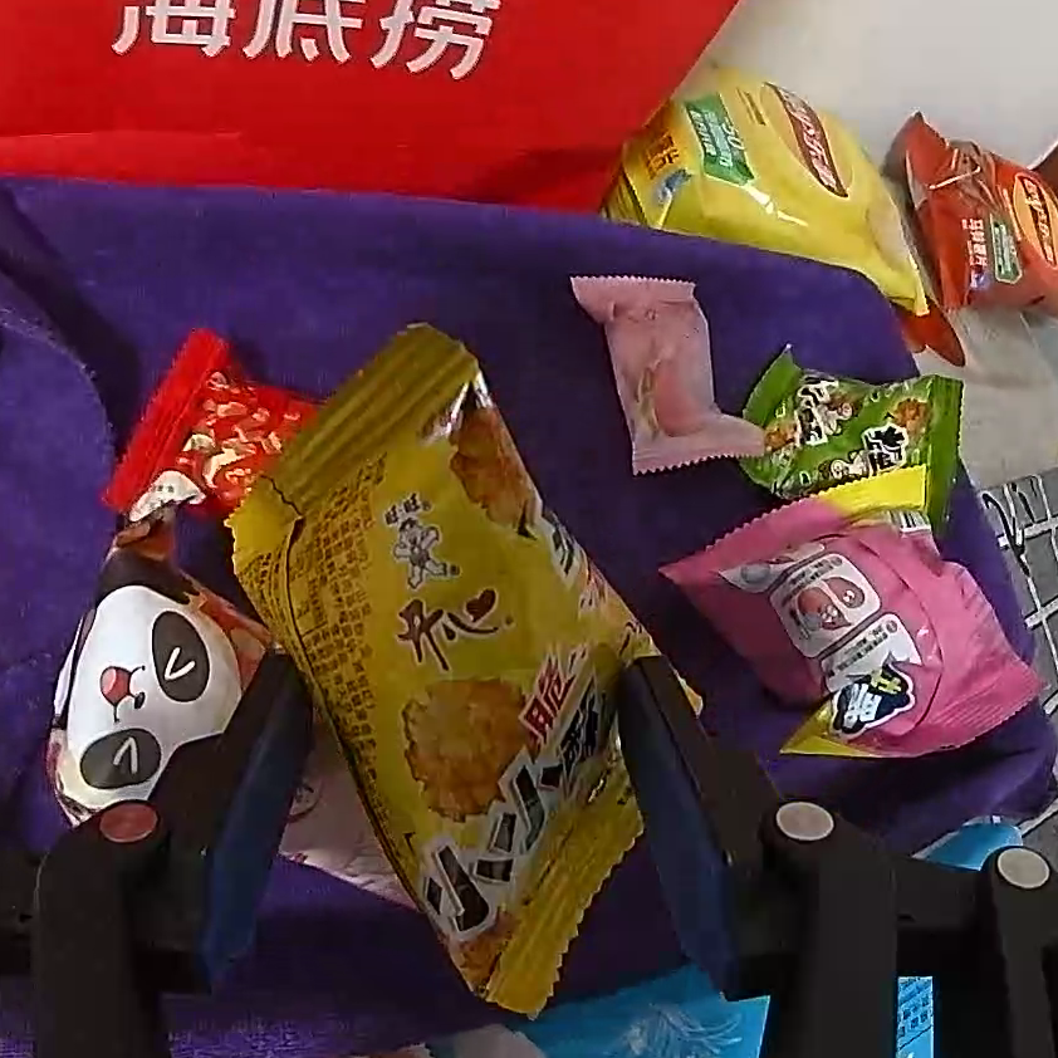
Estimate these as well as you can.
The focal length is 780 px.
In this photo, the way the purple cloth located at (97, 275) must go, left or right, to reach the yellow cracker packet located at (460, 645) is right.
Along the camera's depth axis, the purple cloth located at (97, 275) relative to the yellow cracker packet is farther.
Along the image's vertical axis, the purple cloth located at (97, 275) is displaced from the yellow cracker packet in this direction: up.
